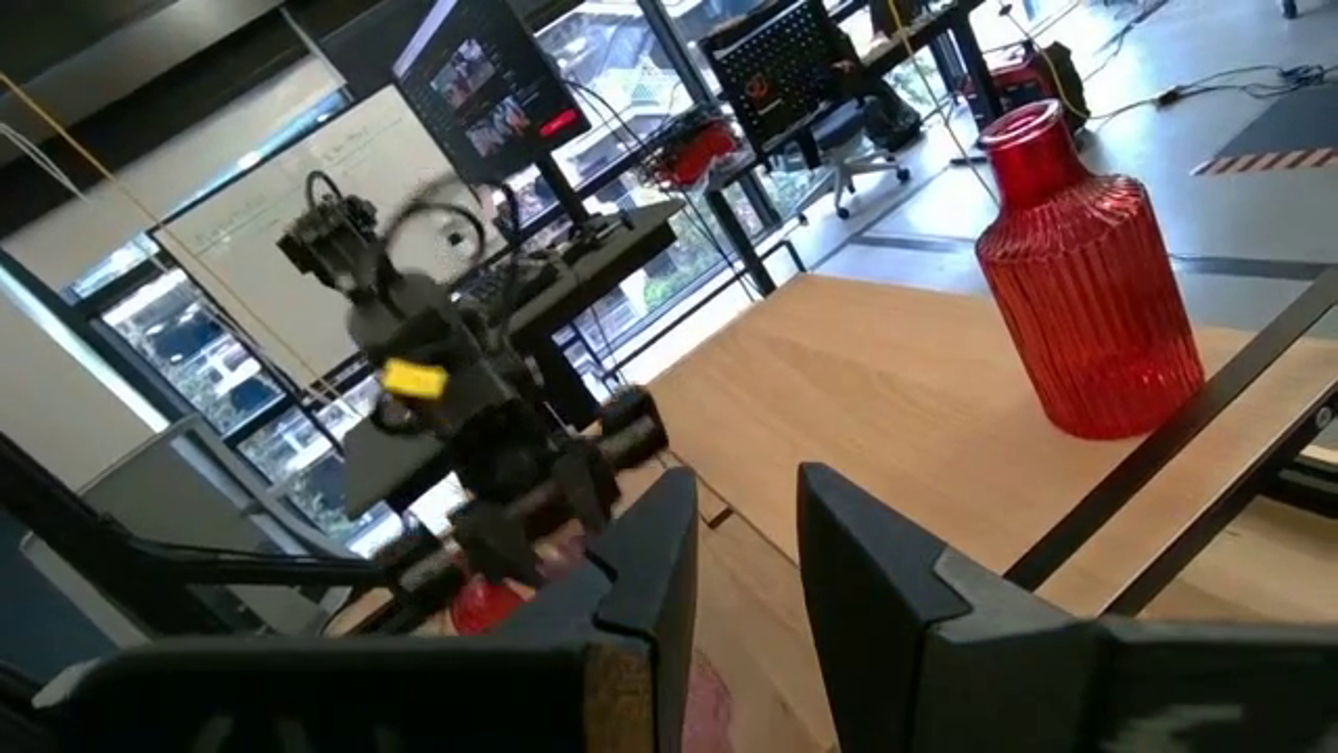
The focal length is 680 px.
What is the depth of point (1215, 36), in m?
2.919
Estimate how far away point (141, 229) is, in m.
2.796
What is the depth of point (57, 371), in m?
2.821
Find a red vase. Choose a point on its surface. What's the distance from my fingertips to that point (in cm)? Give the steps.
Where the fingertips would meet: at (749, 493), depth ≈ 10.9 cm
Red vase: at (1071, 249), depth ≈ 23.2 cm
Forward = object depth - fingertip depth = 23.2 - 10.9 = 12.3 cm
Right of the fingertips ≈ 12.3 cm
Down from the fingertips ≈ -6.2 cm
Total distance = √(forward² + right² + down²) = √(12.3² + 12.3² + (-6.2)²) = 18.5 cm
